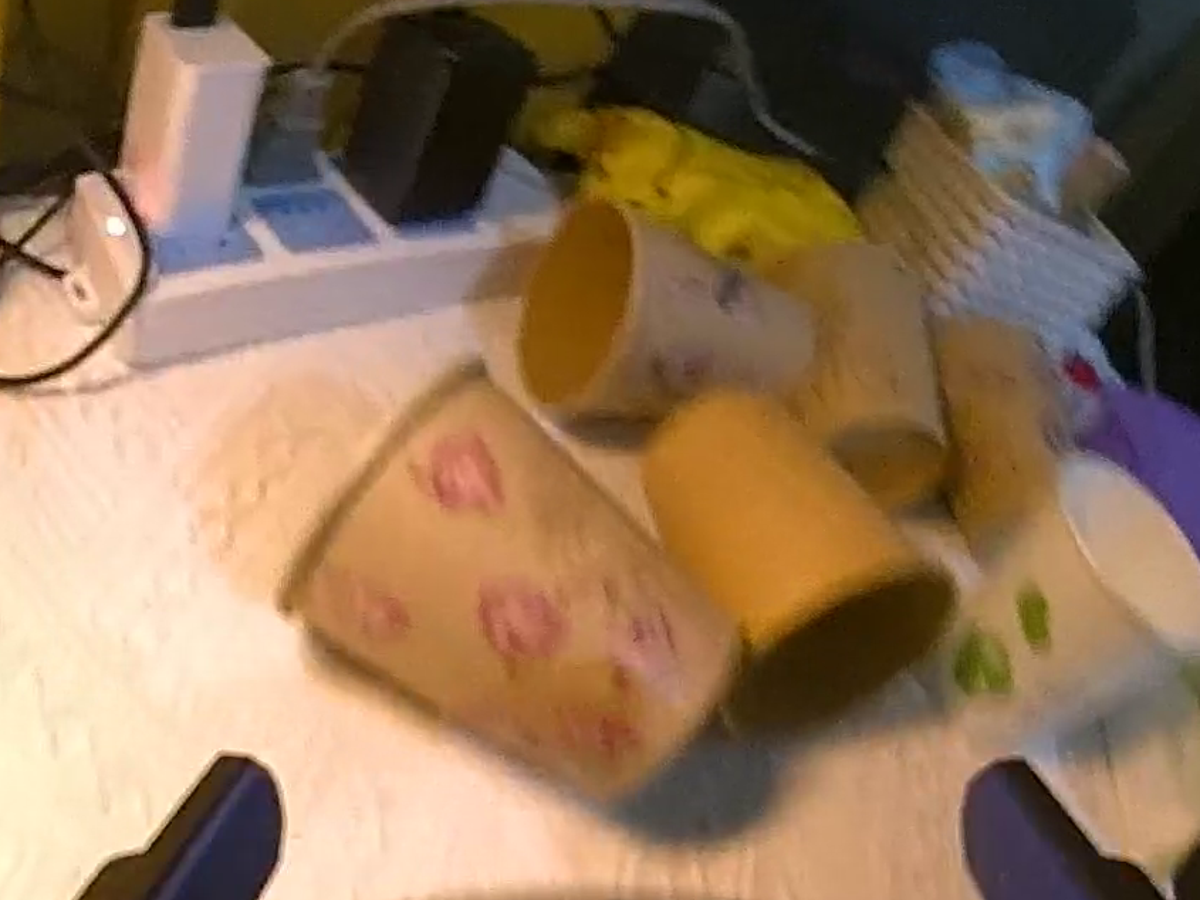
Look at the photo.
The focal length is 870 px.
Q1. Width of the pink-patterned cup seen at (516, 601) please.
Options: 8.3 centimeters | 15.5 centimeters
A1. 8.3 centimeters

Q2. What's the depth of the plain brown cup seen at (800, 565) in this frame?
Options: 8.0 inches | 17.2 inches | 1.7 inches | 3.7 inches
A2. 8.0 inches

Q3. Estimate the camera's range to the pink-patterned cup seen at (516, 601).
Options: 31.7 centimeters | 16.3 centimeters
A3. 16.3 centimeters

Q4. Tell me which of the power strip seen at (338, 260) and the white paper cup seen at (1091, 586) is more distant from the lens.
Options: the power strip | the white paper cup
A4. the power strip

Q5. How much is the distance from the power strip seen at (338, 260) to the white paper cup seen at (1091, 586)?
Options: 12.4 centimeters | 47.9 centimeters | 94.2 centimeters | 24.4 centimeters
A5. 24.4 centimeters

